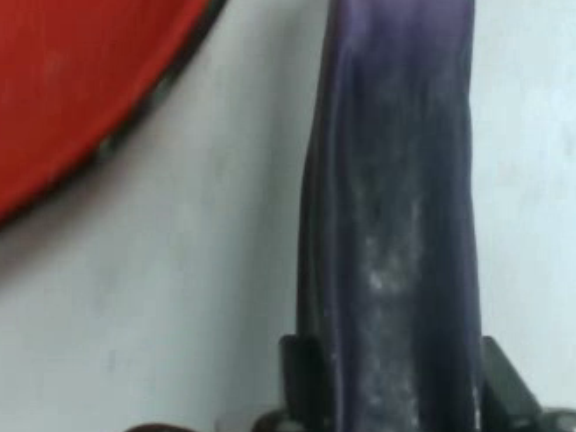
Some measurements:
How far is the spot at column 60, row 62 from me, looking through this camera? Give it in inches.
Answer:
10.1 in.
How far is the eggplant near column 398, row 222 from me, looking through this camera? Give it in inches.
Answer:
6.9 in.
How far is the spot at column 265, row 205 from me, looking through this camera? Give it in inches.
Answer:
10.2 in.
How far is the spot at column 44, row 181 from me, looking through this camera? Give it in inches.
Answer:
8.9 in.
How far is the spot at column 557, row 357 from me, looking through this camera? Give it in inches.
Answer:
9.9 in.
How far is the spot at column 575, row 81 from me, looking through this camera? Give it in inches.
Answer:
10.4 in.
